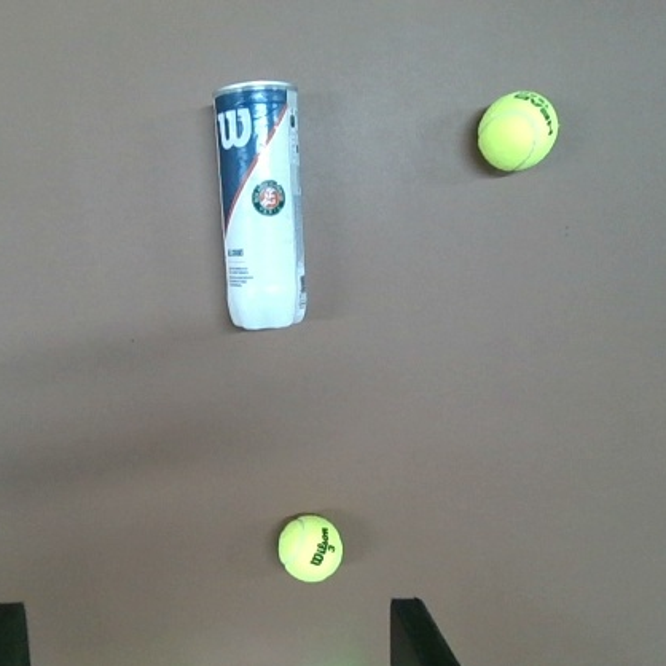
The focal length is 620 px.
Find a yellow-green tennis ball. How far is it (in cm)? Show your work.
Location: (518, 131)
Edges: (492, 105), (544, 156)
Size in the image = √((544 - 492)² + (156 - 105)²) = 73 px
Actual size ≈ 6.5 cm
Distance = focal length × actual size / size in the image = 620 × 6.5 / 73 = 55.2 cm
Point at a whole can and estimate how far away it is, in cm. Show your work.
Location: (255, 112)
Edges: (254, 81), (266, 326)
Size in the image = √((266 - 254)² + (326 - 81)²) = 245 px
Actual size ≈ 20.8 cm
Distance = focal length × actual size / size in the image = 620 × 20.8 / 245 = 52.6 cm
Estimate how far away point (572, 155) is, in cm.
59.3
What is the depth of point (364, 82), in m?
0.58
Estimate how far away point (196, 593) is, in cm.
71.4
